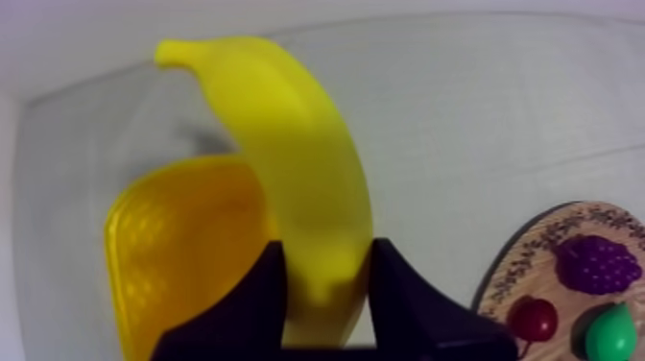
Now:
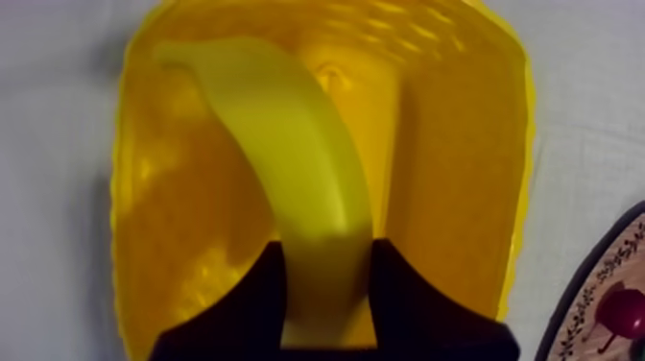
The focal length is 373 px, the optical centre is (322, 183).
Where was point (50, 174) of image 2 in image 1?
[81, 304]
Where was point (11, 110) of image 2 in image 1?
[46, 264]
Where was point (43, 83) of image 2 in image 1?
[65, 244]
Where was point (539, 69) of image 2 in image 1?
[395, 161]
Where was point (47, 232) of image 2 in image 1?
[85, 344]
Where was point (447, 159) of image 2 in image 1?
hidden
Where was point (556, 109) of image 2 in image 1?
[416, 187]
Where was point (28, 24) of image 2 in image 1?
[45, 203]
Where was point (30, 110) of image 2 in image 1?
[59, 263]
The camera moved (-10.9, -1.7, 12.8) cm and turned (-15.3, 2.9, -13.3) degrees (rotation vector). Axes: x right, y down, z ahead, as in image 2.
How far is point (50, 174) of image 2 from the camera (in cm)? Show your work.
Same point in image 1: (81, 304)
Lens distortion: too large to triangulate
Estimated depth ≈ 26.1 cm
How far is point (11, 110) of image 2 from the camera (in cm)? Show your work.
Same point in image 1: (46, 264)
Lens distortion: too large to triangulate
Estimated depth ≈ 25.6 cm
